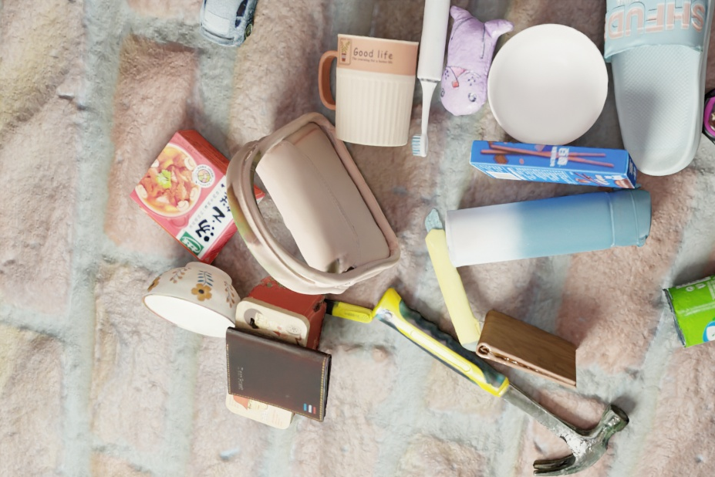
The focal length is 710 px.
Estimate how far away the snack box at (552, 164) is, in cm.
72.2
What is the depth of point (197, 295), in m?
0.809
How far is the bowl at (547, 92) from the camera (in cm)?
72.8
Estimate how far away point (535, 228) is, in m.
0.734
